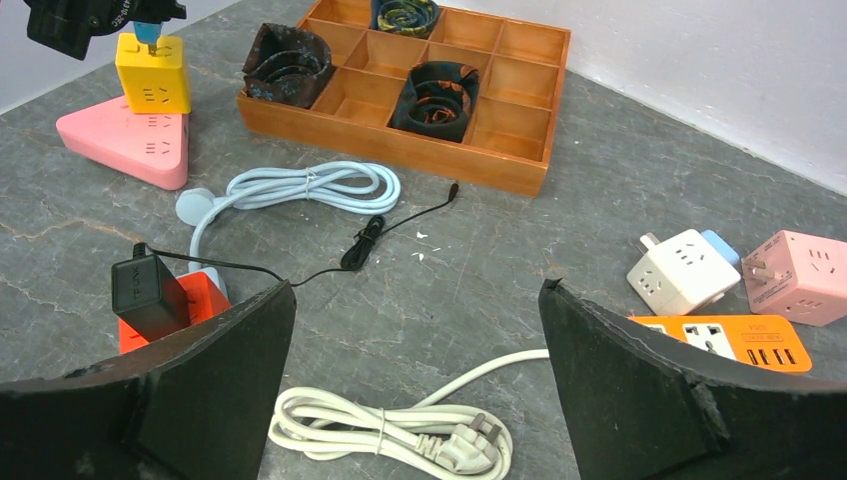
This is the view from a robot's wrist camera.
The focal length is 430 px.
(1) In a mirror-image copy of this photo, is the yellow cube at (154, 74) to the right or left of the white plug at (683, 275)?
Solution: Right
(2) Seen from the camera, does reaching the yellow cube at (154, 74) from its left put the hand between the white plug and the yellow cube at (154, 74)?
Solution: No
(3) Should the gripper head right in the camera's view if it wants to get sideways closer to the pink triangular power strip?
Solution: No
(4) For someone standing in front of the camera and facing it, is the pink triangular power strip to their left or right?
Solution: Right
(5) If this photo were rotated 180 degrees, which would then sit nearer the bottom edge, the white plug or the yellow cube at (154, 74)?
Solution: The yellow cube
